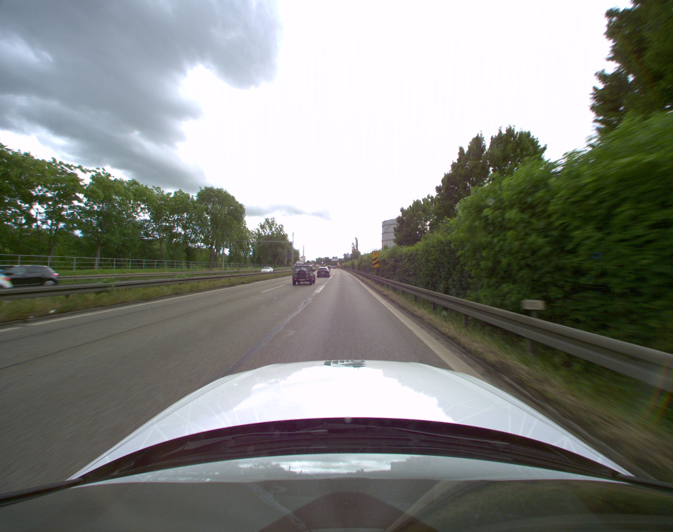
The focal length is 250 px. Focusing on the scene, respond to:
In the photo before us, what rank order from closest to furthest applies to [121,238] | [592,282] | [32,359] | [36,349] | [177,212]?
[592,282] < [32,359] < [36,349] < [121,238] < [177,212]

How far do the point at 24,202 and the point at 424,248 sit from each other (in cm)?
4032

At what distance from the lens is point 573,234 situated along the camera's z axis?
3167 mm

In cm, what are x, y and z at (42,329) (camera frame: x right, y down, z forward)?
(-748, 161, 632)

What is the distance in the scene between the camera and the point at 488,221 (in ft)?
17.6

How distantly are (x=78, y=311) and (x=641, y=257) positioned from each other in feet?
44.2

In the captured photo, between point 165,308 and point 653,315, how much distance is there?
12.1 meters

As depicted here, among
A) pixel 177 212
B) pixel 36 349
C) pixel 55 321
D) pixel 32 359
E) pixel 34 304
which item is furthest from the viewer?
pixel 177 212

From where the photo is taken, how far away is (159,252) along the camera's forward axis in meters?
40.8

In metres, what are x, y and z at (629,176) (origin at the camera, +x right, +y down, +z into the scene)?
(3.42, -1.03, 2.99)

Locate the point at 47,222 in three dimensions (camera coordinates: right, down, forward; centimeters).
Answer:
(-3070, -436, 2631)

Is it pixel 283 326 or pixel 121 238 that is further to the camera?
pixel 121 238

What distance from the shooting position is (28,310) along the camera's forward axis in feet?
23.6

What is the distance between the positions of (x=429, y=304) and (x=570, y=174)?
5.49 meters

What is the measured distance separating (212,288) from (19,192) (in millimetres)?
25718

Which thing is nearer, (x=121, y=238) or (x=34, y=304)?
(x=34, y=304)

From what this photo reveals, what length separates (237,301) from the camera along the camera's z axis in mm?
11085

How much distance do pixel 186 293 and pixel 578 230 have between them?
16.1m

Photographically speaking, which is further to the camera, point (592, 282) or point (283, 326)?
point (283, 326)

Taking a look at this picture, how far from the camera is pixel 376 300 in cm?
1146

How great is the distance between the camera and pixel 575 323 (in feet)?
12.4

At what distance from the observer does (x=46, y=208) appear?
1002 inches

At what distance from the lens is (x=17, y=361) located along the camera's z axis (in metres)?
4.16
